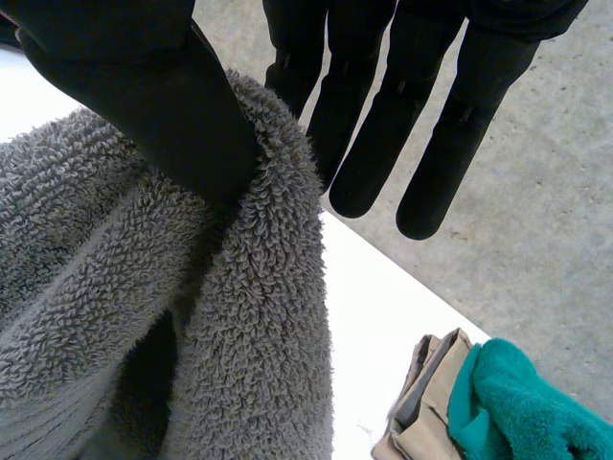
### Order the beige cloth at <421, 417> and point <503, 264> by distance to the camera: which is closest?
the beige cloth at <421, 417>

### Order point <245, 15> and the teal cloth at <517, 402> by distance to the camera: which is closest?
the teal cloth at <517, 402>

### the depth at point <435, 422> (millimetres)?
approximately 303 millimetres

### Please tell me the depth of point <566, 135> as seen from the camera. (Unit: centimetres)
approximately 54.6 centimetres

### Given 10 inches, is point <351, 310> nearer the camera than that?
no

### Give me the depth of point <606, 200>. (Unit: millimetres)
approximately 546 millimetres

